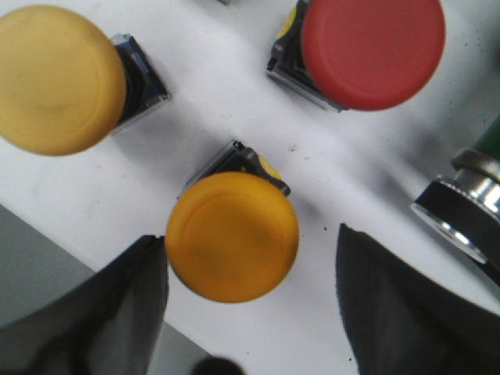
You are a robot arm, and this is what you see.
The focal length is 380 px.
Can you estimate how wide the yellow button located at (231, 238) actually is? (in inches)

1.5 inches or so.

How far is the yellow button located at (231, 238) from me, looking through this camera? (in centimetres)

10.7 centimetres.

